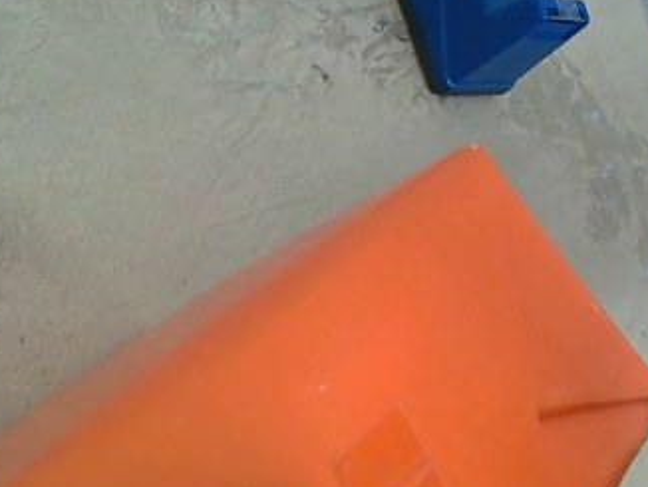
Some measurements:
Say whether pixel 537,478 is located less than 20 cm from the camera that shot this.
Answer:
yes
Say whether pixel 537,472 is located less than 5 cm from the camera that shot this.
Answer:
no
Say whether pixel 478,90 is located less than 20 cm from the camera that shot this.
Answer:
no
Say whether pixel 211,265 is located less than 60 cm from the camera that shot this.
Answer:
yes
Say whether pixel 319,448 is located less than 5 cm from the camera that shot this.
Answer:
no
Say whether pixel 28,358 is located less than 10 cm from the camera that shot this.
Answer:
no
